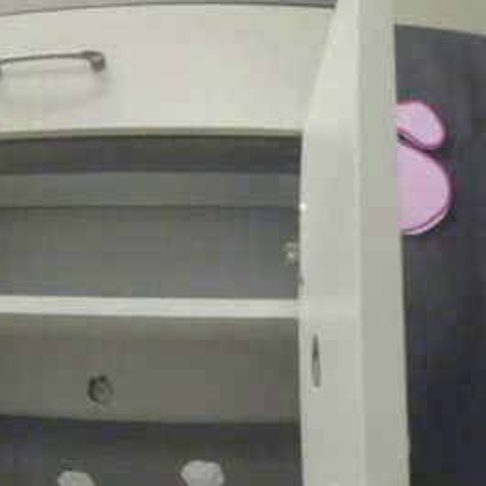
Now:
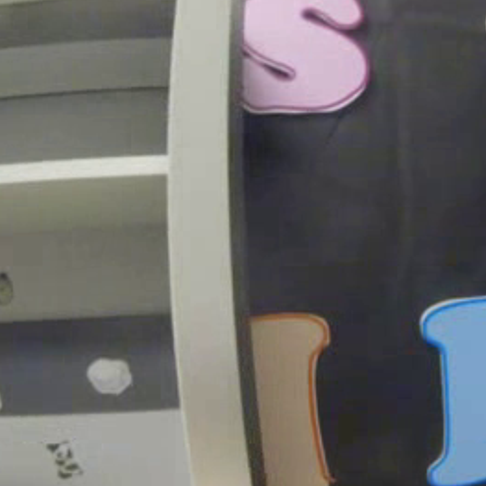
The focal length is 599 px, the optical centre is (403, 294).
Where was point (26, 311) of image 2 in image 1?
[125, 412]
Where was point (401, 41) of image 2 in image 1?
[481, 161]
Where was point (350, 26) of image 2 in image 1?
[433, 146]
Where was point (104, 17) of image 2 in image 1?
[214, 150]
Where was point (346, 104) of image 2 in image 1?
[431, 226]
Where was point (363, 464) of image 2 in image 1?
out of view
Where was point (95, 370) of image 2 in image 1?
[189, 469]
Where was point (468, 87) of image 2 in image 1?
out of view
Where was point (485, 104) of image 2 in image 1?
out of view
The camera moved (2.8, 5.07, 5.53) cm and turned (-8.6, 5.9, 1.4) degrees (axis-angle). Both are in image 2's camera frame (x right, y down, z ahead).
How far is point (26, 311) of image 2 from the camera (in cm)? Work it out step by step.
Same point in image 1: (125, 412)
Lens distortion: too large to triangulate
Estimated depth ≈ 60.0 cm
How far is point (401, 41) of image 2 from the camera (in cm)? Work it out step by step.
Same point in image 1: (481, 161)
Lens distortion: too large to triangulate
Estimated depth ≈ 83.9 cm
